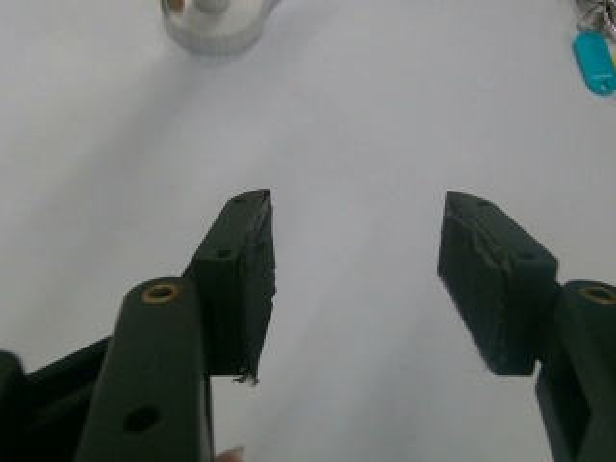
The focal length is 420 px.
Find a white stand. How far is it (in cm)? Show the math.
Position in the image: (216, 25)
Edge pixels: (166, 27), (262, 27)
Span in the image = 262 - 166 = 96 px
True span: about 5.4 cm
Distance from the camera = focal length * true span / span in the image = 420 * 5.4 / 96 = 23.6 cm
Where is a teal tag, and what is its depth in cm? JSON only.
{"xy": [590, 45], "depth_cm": 27.7}
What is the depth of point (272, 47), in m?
0.25
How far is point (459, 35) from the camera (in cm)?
27.1
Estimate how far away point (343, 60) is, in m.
0.25
